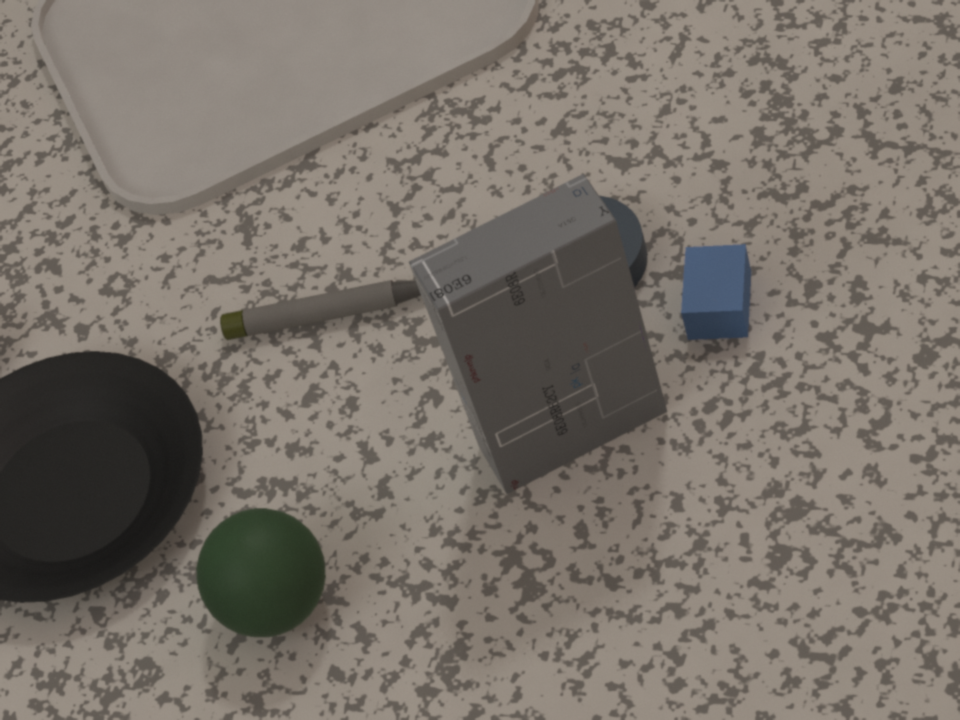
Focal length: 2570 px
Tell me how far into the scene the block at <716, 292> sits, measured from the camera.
1.38 m.

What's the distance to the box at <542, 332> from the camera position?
1.28 m.

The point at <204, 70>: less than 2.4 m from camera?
Yes.

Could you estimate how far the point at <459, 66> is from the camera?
1.54 m.

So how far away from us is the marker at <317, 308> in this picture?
1.45 m.

